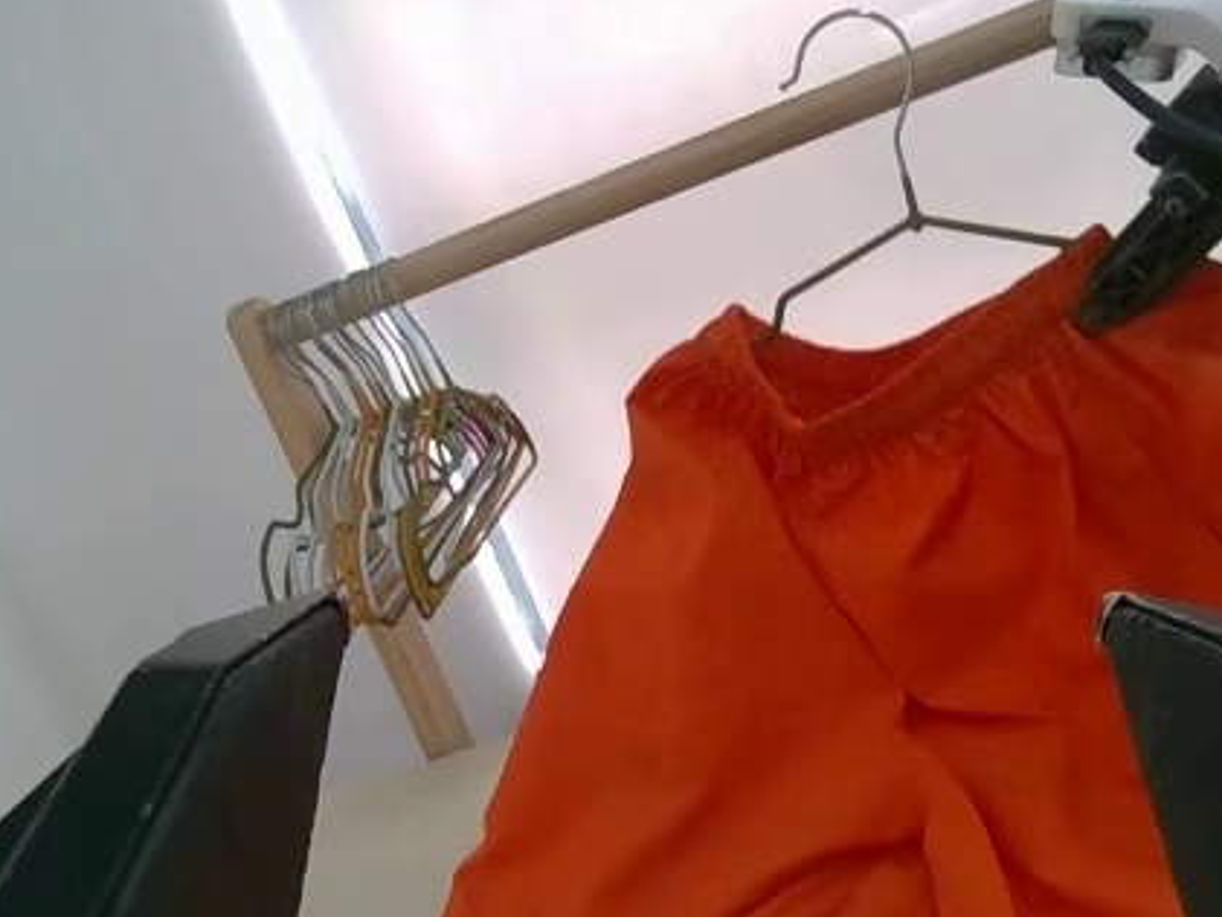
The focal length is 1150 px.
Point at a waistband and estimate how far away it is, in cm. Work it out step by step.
Location: (889, 390)
Edge pixels: (741, 388), (1070, 316)
Size in the image = √((1070 - 741)² + (388 - 316)²) = 337 px
Real size ≈ 13.0 cm
Distance = focal length × real size / size in the image = 1150 × 13.0 / 337 = 44.4 cm
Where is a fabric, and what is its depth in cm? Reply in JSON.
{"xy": [825, 744], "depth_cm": 45.9}
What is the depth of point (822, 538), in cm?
46.8
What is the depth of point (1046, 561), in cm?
44.7
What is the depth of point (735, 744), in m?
0.460
